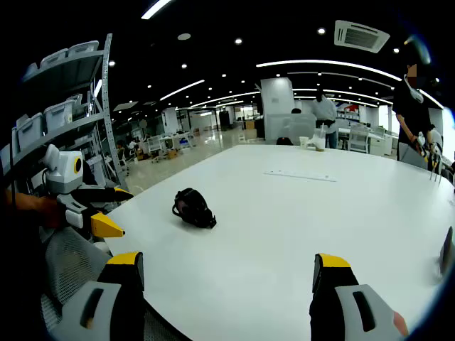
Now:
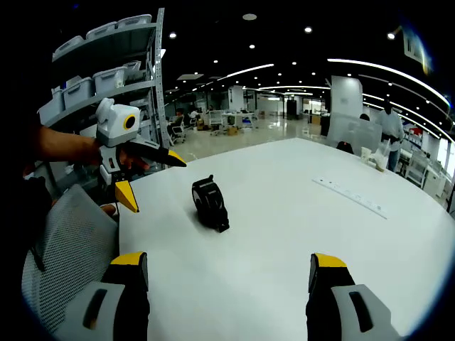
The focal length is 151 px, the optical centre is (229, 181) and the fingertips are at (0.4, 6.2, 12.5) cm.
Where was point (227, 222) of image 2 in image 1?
[213, 219]
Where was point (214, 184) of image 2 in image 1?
[195, 190]
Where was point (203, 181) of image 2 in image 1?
[185, 191]
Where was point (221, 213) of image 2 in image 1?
[207, 213]
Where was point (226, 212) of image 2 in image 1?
[210, 212]
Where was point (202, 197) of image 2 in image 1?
[189, 203]
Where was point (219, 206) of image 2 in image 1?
[204, 207]
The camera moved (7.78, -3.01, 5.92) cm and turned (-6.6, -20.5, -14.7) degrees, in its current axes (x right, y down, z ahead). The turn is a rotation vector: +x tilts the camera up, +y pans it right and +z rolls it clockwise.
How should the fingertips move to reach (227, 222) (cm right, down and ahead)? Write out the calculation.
In image 1: (213, 219)
Lens distortion: small
With the camera's turn undone = (213, 219) rotated by (6.6, 20.5, 14.7) degrees = (260, 203)
Disparity in x = 260 - 227 = 33 px
Pixels from centre = 260 - 229 = 31 px
Depth = (focal length * move right - pixels from centre * move ahead) / disparity = (151 * 7.78 - 31 * 5.92) / 33 = (1174.78 - 183.52) / 33 = 991.26 / 33 = 30.0 cm
Right of the camera = (x - centre x) * depth / focal length = (227 - 229) * 30.0 / 151 = -0.4 cm
Down from the camera = (y - centre y) * depth / focal length = (222 - 181) * 30.0 / 151 = 8.1 cm
From the fingertips = (right, down, depth) - fingertips = (-0.4, 8.1, 30.0) - (0.4, 6.2, 12.5) = (-0.8, 1.9, 17.5) cm
If I closed now, would that point be between the fingertips? no
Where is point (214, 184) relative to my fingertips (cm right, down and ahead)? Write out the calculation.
In image 1: (195, 190)
Lens distortion: small
With the camera's turn undone = (195, 190) rotated by (6.6, 20.5, 14.7) degrees = (250, 171)
Disparity in x = 250 - 214 = 36 px
Pixels from centre = 250 - 229 = 21 px
Depth = (focal length * move right - pixels from centre * move ahead) / disparity = (151 * 7.78 - 21 * 5.92) / 36 = (1174.78 - 124.32) / 36 = 1050.46 / 36 = 29.2 cm
Right of the camera = (x - centre x) * depth / focal length = (214 - 229) * 29.2 / 151 = -2.9 cm
Down from the camera = (y - centre y) * depth / focal length = (184 - 181) * 29.2 / 151 = 0.6 cm
From the fingertips = (right, down, depth) - fingertips = (-2.9, 0.6, 29.2) - (0.4, 6.2, 12.5) = (-3.3, -5.6, 16.7) cm
If I closed now, would that point be between the fingertips? no
